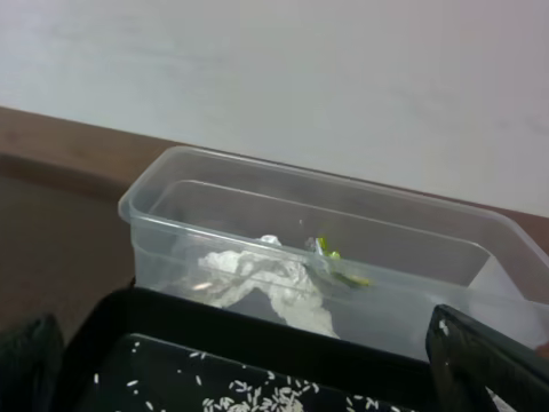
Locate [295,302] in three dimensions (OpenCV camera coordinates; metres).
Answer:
(0.015, 0.069, 0.269)

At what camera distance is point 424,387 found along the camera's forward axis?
0.27m

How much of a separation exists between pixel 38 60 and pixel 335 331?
62.2 centimetres

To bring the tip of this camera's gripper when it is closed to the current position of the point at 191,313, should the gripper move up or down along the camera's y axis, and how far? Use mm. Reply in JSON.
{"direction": "down", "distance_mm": 43}

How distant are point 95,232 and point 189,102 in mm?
295

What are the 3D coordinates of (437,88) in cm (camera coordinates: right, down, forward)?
(22.6, -16.4, 54.0)

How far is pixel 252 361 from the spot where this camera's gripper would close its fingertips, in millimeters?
196

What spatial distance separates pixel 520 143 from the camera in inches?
22.28

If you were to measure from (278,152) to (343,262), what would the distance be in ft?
1.26

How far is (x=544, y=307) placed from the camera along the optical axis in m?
0.24

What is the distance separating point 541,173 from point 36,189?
69.6cm

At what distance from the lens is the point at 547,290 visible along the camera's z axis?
0.28 m

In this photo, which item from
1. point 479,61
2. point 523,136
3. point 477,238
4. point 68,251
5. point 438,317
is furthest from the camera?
point 523,136

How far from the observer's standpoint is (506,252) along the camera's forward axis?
33.5 centimetres

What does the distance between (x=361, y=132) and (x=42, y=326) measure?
21.61 inches

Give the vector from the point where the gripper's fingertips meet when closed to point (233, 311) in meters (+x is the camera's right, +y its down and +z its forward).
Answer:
(-0.019, 0.041, 0.169)

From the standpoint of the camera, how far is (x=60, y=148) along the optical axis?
0.52 metres

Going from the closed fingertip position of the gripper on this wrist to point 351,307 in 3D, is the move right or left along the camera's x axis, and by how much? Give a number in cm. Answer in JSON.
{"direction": "right", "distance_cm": 6.2}

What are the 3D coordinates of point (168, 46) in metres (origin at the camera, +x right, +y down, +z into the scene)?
(-0.160, -0.241, 0.545)

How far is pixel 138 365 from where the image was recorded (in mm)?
254

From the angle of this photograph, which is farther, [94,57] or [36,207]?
[94,57]

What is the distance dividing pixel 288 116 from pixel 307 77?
0.06 m

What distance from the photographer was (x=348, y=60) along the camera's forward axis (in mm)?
533

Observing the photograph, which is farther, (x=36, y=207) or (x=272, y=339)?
(x=36, y=207)

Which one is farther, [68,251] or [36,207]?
[36,207]

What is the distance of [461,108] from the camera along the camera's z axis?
0.55m

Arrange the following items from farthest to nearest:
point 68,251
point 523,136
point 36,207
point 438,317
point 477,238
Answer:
point 523,136, point 36,207, point 477,238, point 68,251, point 438,317
